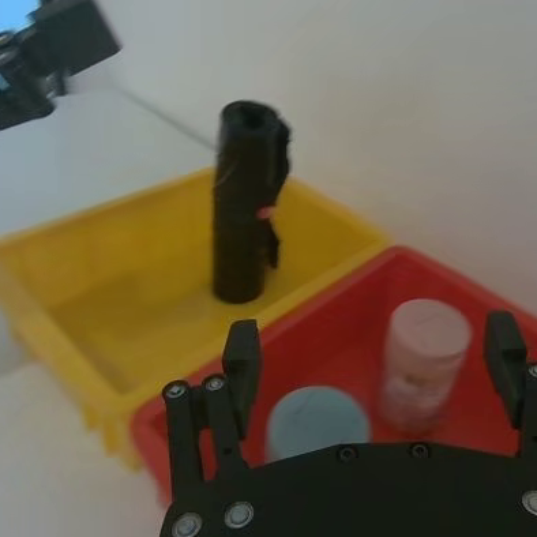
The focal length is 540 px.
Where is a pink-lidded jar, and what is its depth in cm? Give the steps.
Location: (428, 333)
Edges: (402, 430), (438, 302)
Size in pixels = sqrt((438 - 402)^2 + (430 - 302)^2) = 133 px
Actual size: about 8.8 cm
Depth = focal length * actual size / size in pixels = 540 * 8.8 / 133 = 35.7 cm
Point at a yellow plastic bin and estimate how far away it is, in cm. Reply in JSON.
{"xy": [101, 289], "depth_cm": 42.7}
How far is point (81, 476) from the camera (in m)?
0.306
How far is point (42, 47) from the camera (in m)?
0.210
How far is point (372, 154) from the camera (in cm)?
50.6
